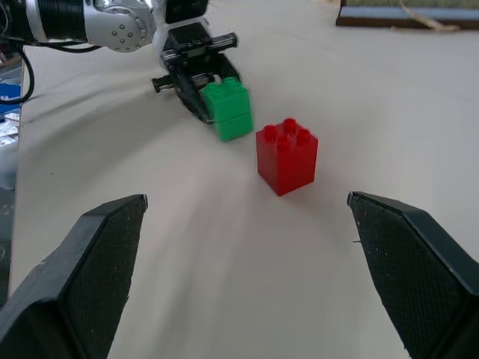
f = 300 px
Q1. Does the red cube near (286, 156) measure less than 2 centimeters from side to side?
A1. no

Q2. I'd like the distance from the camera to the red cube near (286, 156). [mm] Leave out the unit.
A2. 187

